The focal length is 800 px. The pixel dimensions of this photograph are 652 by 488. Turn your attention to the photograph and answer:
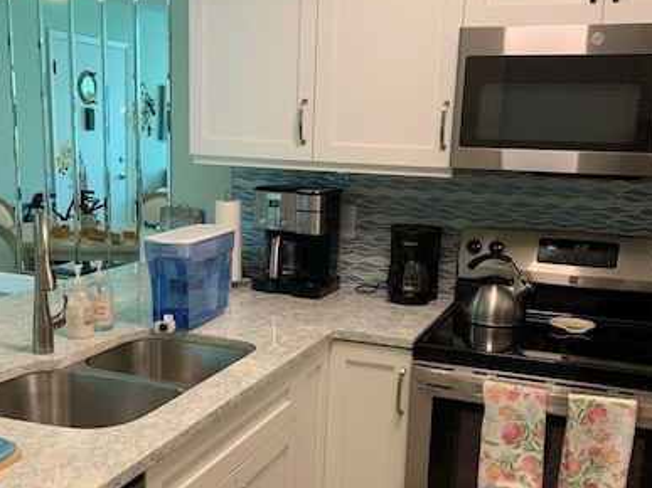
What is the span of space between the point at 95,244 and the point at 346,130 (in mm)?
1498

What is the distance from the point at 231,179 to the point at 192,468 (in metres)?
1.58

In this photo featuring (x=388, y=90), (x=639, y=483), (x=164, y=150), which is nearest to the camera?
(x=639, y=483)

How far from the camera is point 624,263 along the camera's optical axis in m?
2.49

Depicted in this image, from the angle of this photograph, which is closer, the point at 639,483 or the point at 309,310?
the point at 639,483

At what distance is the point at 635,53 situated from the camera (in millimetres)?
2138

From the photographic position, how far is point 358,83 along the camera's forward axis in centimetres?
248

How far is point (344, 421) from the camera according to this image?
2374mm

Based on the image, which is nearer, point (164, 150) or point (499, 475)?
point (499, 475)

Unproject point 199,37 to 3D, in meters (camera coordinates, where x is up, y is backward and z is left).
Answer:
(0.66, -2.63, 0.41)

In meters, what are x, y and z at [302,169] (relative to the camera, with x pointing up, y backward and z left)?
(0.24, -2.65, 0.08)

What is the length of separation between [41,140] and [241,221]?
1.39 meters

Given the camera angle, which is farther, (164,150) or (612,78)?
(164,150)

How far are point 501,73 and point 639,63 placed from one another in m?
0.36

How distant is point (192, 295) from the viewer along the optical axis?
7.45ft

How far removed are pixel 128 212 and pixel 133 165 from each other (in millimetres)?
253

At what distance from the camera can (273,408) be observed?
79.0 inches

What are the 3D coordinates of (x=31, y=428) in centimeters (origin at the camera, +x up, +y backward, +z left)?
(-35, -149, 56)

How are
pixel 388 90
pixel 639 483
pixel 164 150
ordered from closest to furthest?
1. pixel 639 483
2. pixel 388 90
3. pixel 164 150

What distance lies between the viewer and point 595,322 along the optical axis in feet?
8.23

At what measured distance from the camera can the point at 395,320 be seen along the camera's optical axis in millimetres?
2436

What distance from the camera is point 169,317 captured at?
2.22m

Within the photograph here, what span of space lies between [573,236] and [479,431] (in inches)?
29.2
